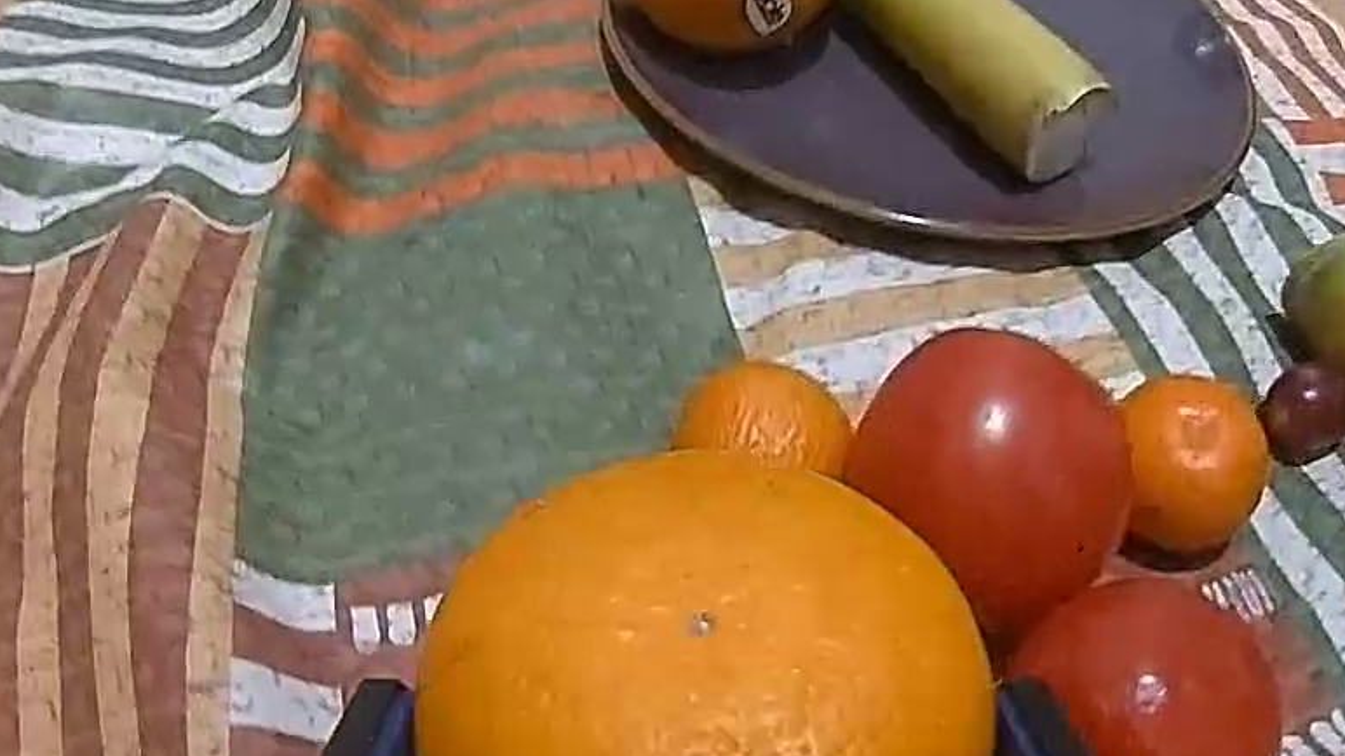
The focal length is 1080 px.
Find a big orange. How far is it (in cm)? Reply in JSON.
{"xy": [702, 687], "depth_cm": 9.5}
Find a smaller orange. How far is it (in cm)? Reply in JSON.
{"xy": [1196, 436], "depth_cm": 18.7}
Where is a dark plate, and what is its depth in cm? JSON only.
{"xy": [828, 121], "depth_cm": 28.0}
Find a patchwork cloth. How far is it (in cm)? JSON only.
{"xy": [74, 364], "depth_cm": 19.1}
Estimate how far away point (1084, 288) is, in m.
0.244
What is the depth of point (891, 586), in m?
0.107
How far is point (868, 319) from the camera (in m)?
0.236
